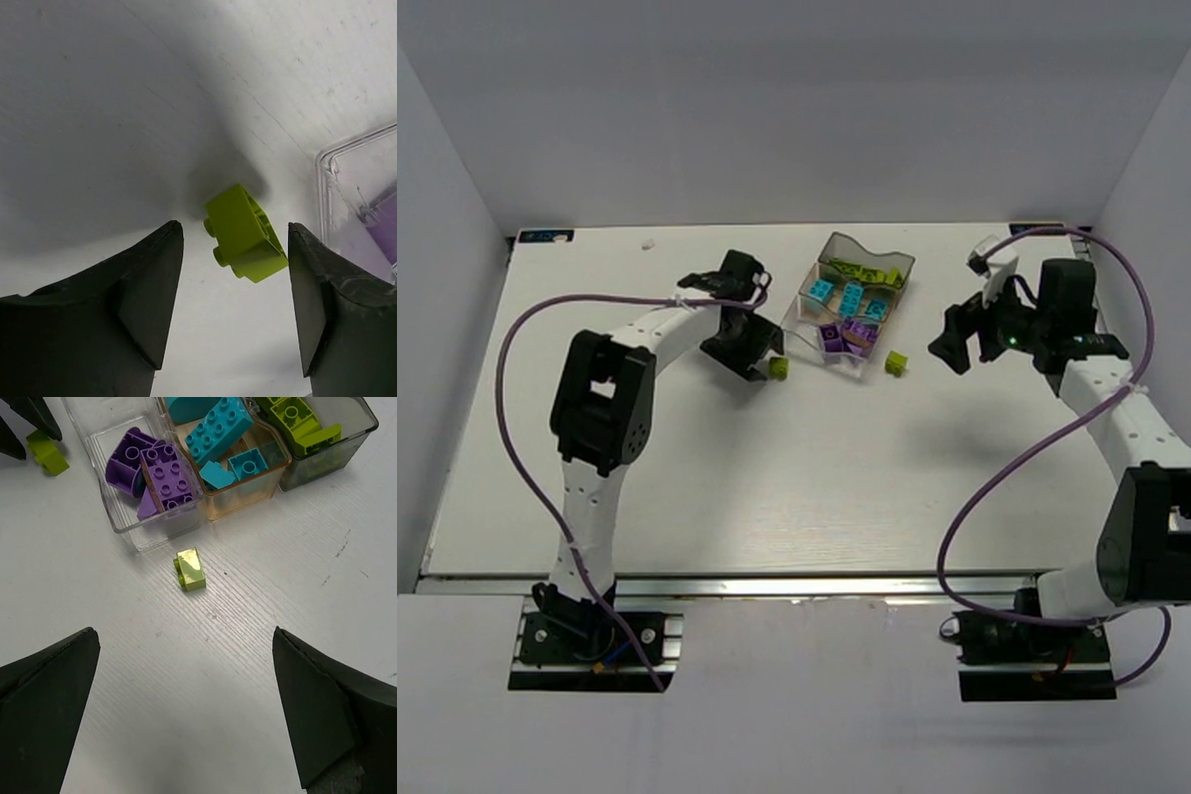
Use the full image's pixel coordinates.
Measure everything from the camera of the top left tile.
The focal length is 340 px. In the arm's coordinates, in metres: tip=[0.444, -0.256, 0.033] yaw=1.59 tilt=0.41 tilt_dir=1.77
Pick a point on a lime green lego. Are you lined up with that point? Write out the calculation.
Lime green lego: at (244, 231)
Where the gripper would land: (234, 229)
Offset right in the picture ~ 0.001 m
Offset up in the picture ~ 0.008 m
Picture right, in the arm's axes = (cos(yaw), sin(yaw)) = (cos(1.59), sin(1.59)) = (-0.019, 1.000)
Picture up, in the arm's axes = (-sin(yaw), cos(yaw)) = (-1.000, -0.019)
Move = offset right * picture right + offset up * picture up = 0.001 * (-0.019, 1.000) + 0.008 * (-1.000, -0.019) = (-0.008, 0.001) m
New position = tip + move = (0.444, -0.256) + (-0.008, 0.001) = (0.436, -0.255) m
Distance to move = sqrt((-0.008)**2 + 0.001**2) = 0.008 m
Lined up (within 0.02 m)? 0.008 < 0.02, so yes
